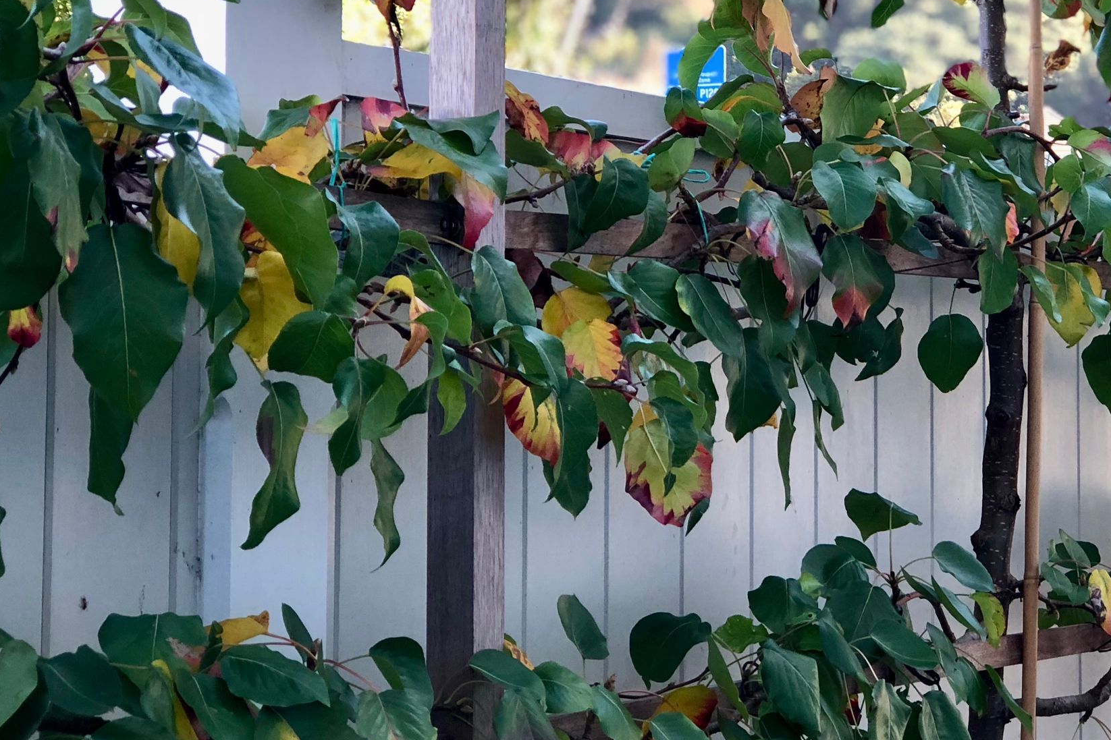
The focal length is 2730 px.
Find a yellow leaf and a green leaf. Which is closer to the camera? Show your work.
Yellow leaf: at (663, 471), depth: about 167.3 cm
Green leaf: at (125, 316), depth: about 129.2 cm
Compare the depths: 129.2 < 167.3
Answer: green leaf
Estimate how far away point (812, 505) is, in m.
2.13
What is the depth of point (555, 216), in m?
1.81
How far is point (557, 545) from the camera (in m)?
1.89
